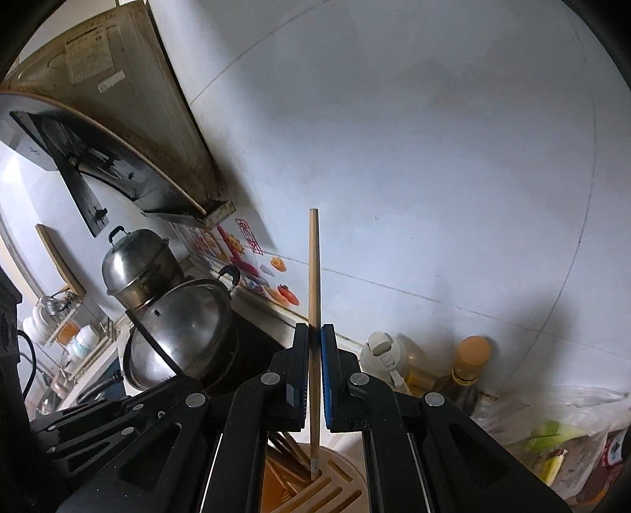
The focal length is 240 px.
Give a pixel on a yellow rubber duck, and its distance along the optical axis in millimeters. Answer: no yellow rubber duck in this image
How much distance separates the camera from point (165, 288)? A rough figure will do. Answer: 719 mm
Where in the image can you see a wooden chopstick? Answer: (314, 276)
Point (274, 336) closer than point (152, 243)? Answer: yes
